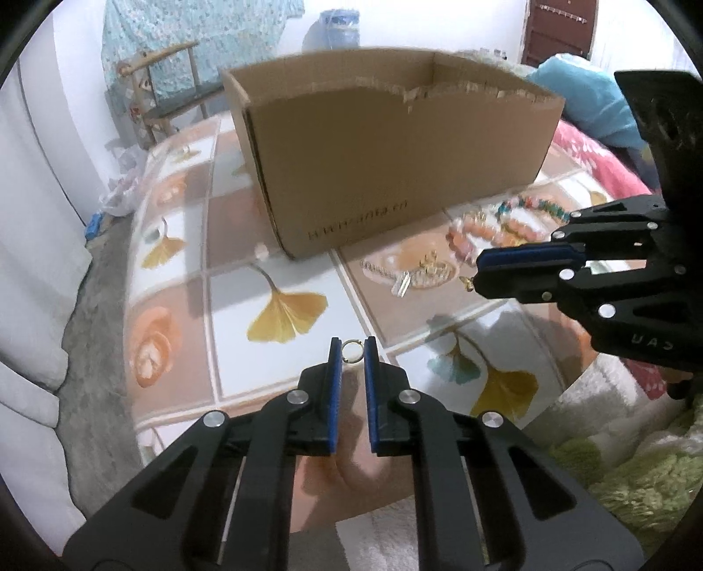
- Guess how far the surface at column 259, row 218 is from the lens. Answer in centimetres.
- 21.7 cm
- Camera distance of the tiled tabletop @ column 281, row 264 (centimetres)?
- 18.7 cm
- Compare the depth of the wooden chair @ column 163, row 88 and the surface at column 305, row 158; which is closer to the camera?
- the surface at column 305, row 158
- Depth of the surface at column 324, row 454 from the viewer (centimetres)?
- 6.8 cm
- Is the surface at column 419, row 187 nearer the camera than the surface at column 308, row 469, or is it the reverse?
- the surface at column 308, row 469
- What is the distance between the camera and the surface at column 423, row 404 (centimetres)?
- 7.4 cm
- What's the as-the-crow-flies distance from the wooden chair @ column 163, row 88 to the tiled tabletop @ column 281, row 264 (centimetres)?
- 189.5 cm
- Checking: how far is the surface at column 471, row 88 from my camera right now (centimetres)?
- 12.6 cm
